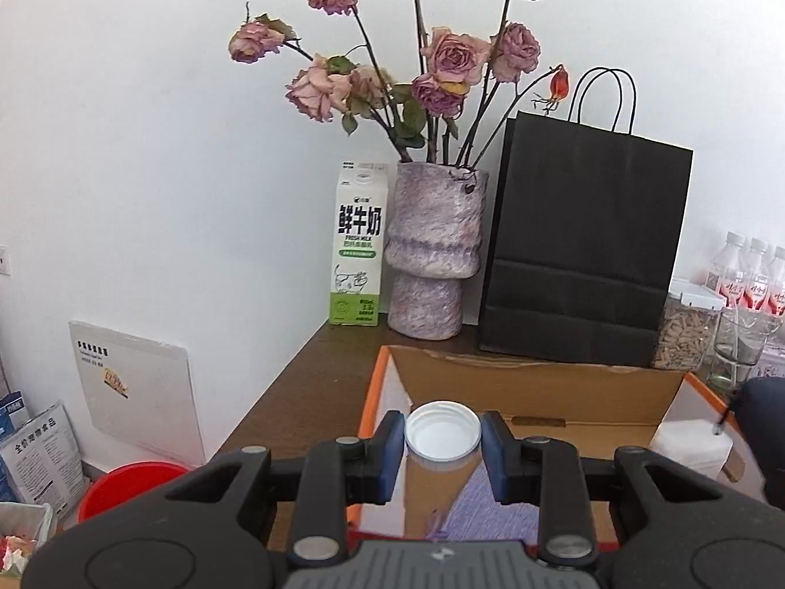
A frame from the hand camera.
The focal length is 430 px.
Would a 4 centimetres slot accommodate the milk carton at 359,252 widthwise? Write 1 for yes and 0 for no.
0
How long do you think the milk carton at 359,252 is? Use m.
0.233 metres
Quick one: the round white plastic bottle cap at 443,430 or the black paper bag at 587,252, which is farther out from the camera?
The black paper bag
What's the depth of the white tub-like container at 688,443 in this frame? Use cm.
27.2 centimetres
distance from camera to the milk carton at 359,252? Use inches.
23.2 inches
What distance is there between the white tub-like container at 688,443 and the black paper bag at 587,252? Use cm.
33.1 centimetres
